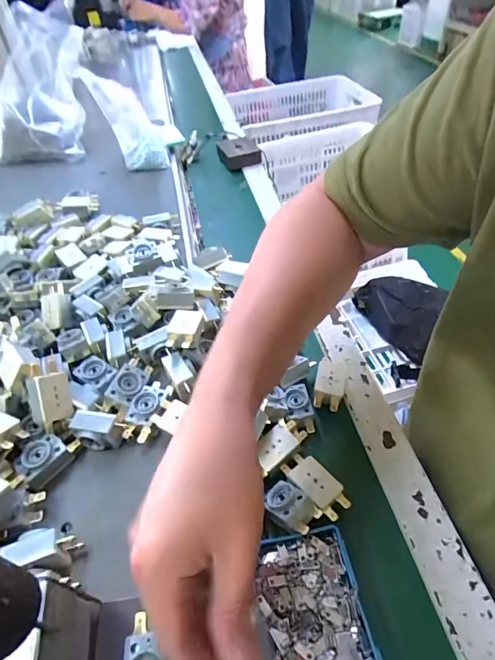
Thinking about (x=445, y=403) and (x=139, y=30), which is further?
(x=139, y=30)

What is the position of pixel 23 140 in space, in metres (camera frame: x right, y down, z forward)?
(-0.376, -0.318, 0.682)

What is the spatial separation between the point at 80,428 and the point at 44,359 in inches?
3.62

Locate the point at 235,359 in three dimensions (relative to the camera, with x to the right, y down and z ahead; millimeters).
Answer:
(-7, 17, 219)

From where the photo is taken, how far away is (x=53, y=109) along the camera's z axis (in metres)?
0.733

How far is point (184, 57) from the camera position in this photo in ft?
4.759

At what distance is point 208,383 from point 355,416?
0.205m

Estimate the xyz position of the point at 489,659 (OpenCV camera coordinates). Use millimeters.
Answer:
(153, 209, 242)

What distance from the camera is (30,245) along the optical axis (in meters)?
0.525

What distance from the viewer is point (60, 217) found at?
551mm

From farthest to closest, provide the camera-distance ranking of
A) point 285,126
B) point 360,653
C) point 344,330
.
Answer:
1. point 285,126
2. point 344,330
3. point 360,653

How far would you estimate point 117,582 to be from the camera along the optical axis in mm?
268

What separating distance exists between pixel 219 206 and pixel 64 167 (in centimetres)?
30.4

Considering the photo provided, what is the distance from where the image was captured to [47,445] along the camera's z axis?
0.322 meters

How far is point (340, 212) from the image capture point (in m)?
0.307

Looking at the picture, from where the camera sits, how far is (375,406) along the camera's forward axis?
0.378 meters

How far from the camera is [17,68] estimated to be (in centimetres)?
70.7

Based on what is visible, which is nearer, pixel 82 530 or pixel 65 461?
pixel 82 530

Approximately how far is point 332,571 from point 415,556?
68 mm

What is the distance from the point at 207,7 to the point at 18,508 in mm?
2146

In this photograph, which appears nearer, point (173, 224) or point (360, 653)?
point (360, 653)

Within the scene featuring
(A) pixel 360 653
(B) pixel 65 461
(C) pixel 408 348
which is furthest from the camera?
(C) pixel 408 348

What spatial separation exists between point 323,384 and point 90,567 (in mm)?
238
